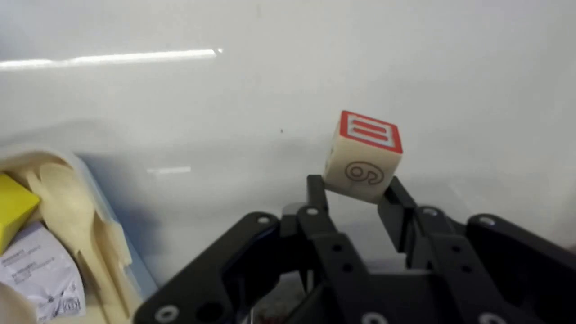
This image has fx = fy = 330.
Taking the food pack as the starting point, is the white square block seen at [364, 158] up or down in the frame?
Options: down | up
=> up
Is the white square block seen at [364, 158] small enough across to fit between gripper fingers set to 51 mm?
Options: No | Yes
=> Yes
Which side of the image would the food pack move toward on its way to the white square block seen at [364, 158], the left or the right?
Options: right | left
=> right
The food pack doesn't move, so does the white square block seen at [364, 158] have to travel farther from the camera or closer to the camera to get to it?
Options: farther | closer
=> farther
